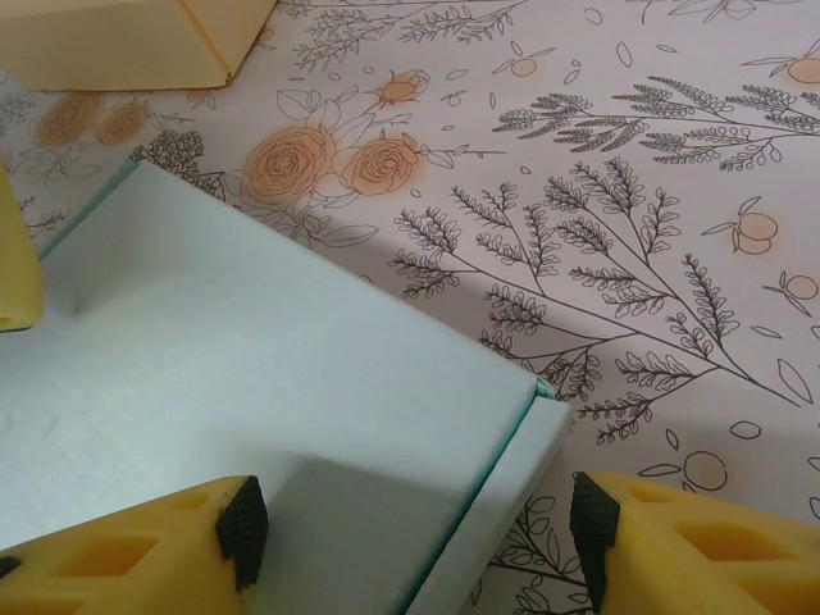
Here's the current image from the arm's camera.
- Relative to the hand, does the paper box seen at (x=104, y=45) fall on the left or right?
- Hmm, left.
- Along the tool's pointing axis, how far past the tip is the paper box seen at (x=104, y=45)? No need to be exact.
- 0.19 meters from the fingertips.
